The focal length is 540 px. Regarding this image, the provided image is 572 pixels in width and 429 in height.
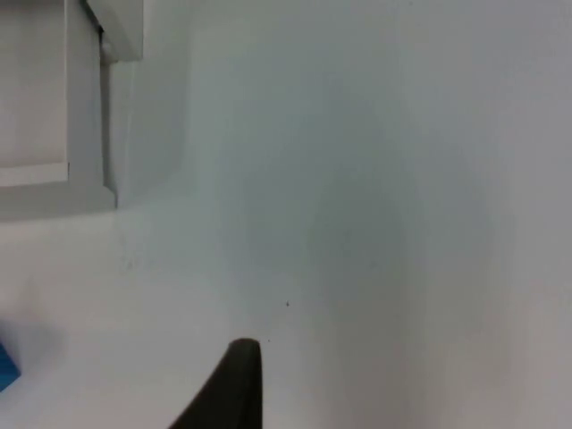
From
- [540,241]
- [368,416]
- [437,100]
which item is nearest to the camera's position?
[368,416]

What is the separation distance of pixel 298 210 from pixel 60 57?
0.709ft

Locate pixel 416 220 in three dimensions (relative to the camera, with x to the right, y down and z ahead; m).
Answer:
(0.091, -0.007, 0.378)

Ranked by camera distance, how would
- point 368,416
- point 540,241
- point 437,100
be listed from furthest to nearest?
point 437,100 → point 540,241 → point 368,416

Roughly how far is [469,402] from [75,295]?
267mm

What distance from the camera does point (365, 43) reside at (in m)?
0.423

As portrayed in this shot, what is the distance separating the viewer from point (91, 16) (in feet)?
1.250

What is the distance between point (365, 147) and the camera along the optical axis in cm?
39.7

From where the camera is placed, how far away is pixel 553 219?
37.3cm

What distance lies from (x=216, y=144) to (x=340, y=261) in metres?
0.127

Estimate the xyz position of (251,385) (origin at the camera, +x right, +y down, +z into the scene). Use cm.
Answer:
(-0.6, 2.7, 9.6)

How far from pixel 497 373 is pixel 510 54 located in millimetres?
236

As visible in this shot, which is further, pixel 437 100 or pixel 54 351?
pixel 437 100

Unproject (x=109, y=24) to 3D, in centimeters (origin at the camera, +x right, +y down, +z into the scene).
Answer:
(-12.3, -14.4, 38.5)

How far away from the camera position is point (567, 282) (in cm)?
35.9

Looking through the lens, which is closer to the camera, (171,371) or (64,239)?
(171,371)

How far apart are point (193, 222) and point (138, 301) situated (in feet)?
0.217

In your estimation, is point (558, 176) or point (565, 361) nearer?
point (565, 361)

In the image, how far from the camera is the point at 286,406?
34.5 centimetres

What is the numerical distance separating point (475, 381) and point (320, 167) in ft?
0.577

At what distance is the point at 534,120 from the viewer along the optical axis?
39.6cm

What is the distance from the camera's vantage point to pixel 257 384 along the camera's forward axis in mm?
106

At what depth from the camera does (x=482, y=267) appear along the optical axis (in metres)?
0.365
